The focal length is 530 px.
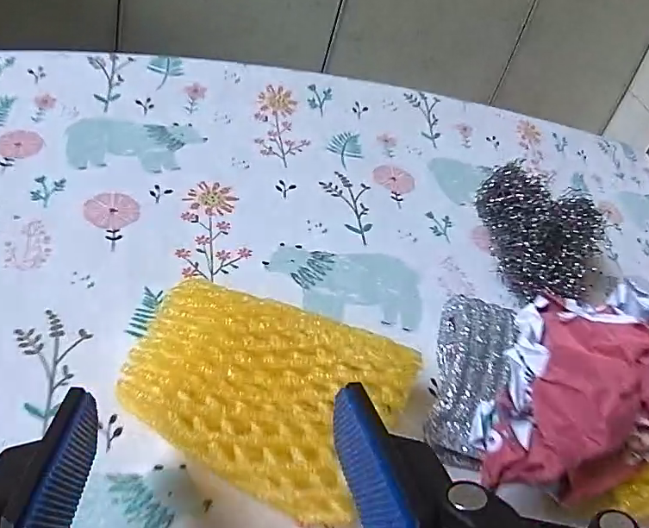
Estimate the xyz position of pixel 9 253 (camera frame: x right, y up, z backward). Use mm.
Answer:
(-113, 4, -167)

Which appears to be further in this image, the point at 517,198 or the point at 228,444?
the point at 517,198

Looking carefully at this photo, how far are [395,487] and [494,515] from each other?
0.059 ft

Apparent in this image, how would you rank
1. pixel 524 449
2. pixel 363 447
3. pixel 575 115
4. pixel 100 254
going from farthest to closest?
pixel 575 115, pixel 100 254, pixel 524 449, pixel 363 447

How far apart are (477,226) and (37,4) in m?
0.873

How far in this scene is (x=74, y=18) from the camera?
799 millimetres

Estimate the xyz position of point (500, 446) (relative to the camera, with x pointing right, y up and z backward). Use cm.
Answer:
(4.8, -4.7, -13.1)

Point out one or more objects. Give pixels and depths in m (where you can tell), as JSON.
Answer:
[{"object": "foam net", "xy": [267, 393]}, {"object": "crumpled wrapper", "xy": [594, 393], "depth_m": 0.123}]

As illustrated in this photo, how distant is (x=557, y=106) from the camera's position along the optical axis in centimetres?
113.8

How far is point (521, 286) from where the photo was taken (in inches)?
8.93

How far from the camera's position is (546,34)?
0.990 metres

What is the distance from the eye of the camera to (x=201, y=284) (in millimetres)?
157

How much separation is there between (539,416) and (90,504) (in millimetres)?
121

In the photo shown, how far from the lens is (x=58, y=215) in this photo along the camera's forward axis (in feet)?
0.610

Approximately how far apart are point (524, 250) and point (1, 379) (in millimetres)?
209

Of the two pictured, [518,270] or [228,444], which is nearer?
[228,444]

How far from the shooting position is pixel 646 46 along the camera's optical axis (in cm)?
102.8

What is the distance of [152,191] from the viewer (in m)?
0.209
